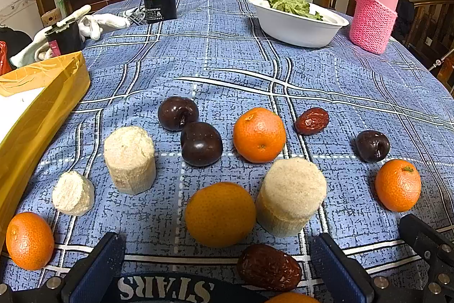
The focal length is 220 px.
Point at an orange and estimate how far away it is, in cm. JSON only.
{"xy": [259, 136], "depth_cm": 12.1}
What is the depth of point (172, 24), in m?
0.29
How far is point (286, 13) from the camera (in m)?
0.21
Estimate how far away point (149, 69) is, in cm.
20.8
